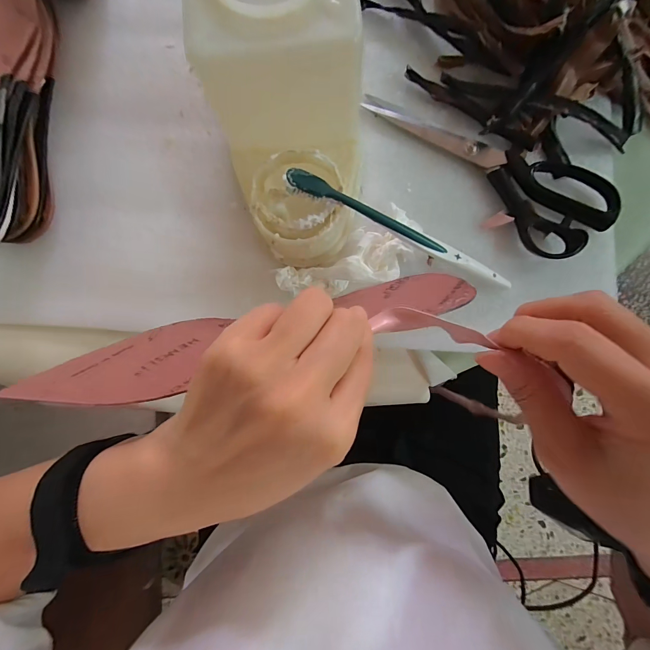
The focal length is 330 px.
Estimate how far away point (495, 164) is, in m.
0.261
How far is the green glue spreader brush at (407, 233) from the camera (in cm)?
24.1
